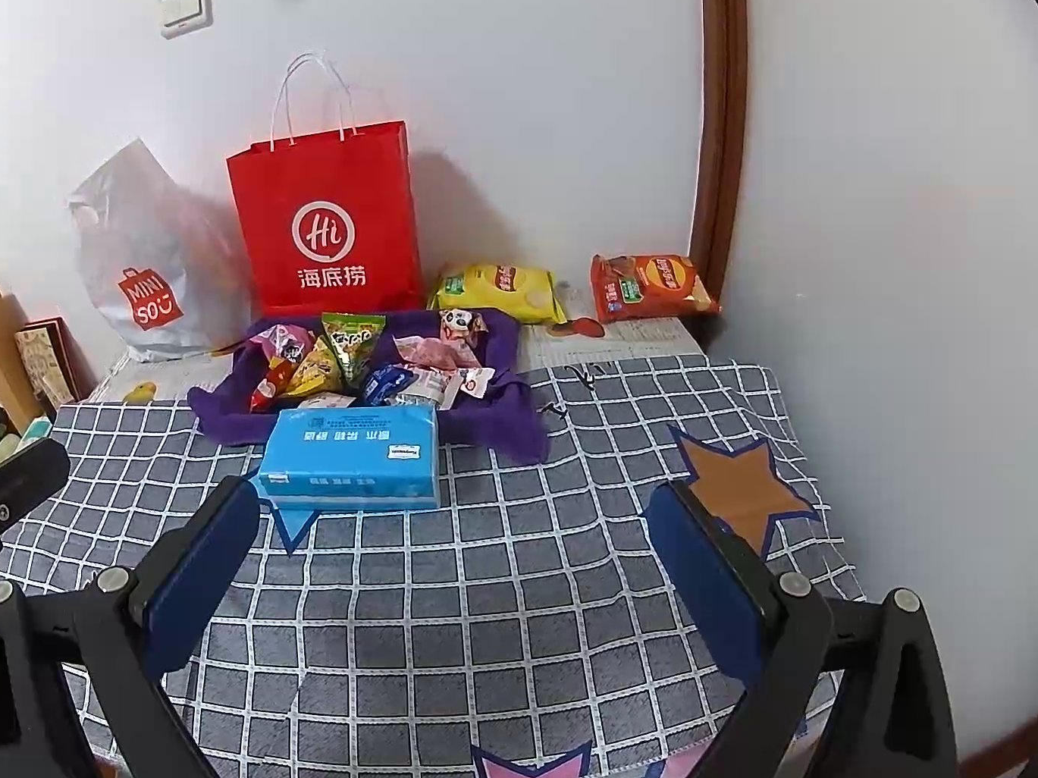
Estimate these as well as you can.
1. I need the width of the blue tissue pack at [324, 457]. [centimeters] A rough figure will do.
approx. 9 cm
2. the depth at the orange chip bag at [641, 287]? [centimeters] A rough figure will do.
approx. 65 cm
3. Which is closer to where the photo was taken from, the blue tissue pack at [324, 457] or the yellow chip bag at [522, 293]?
the blue tissue pack
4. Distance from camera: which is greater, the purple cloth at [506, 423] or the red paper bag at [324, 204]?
the red paper bag
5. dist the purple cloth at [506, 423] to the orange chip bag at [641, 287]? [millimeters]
approx. 342 mm
